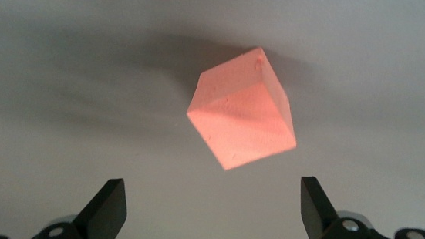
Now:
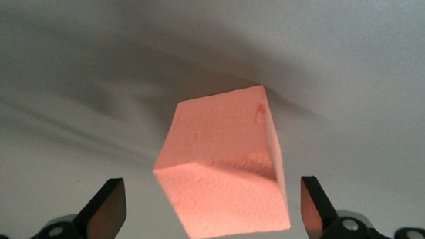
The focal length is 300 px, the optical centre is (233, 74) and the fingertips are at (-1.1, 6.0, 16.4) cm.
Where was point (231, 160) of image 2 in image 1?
[239, 94]
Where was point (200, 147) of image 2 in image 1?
[217, 93]
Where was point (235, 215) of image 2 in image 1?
[253, 142]
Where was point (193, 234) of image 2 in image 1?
[225, 164]
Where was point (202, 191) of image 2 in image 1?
[225, 125]
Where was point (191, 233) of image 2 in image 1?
[224, 163]
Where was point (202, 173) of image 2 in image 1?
[221, 108]
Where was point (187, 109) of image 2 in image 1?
[207, 75]
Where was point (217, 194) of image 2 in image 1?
[237, 126]
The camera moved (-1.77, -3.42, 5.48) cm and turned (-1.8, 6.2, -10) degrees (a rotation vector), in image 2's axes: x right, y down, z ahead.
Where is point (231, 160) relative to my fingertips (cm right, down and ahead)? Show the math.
Same point in image 1: (239, 94)
Lens distortion: small
Without the rotation = (239, 94) rotated by (1.8, -6.2, 10) degrees = (204, 83)
Disparity in y = 83 − 160 = -77 px
Pixels from centre = 83 − 74 = 9 px
Depth = (focal length × move down − pixels from centre × move ahead) / disparity = (300 × (-3.42) − 9 × 5.48) / (-77) = (-1026 − 49.32) / (-77) = -1075.32 / (-77) = 14.0 cm
Right of the camera = (x − centre x) × depth / focal length = (231 − 233) × 14.0 / 300 = -0.1 cm
Down from the camera = (y − centre y) × depth / focal length = (160 − 74) × 14.0 / 300 = 4.0 cm
Offset = (right, down, depth) − fingertips = (-0.1, 4.0, 14.0) − (-1.1, 6.0, 16.4) = (1.0, -2.0, -2.4) cm
Is that point where the fingertips would close? no
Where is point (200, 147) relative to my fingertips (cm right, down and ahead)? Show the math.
Same point in image 1: (217, 93)
Lens distortion: small
Without the rotation = (217, 93) rotated by (1.8, -6.2, 10) degrees = (182, 78)
Disparity in y = 78 − 147 = -69 px
Pixels from centre = 78 − 74 = 4 px
Depth = (focal length × move down − pixels from centre × move ahead) / disparity = (300 × (-3.42) − 4 × 5.48) / (-69) = (-1026 − 21.92) / (-69) = -1047.92 / (-69) = 15.2 cm
Right of the camera = (x − centre x) × depth / focal length = (200 − 233) × 15.2 / 300 = -1.7 cm
Down from the camera = (y − centre y) × depth / focal length = (147 − 74) × 15.2 / 300 = 3.7 cm
Offset = (right, down, depth) − fingertips = (-1.7, 3.7, 15.2) − (-1.1, 6.0, 16.4) = (-0.6, -2.3, -1.2) cm
Is that point where the fingertips would close? no
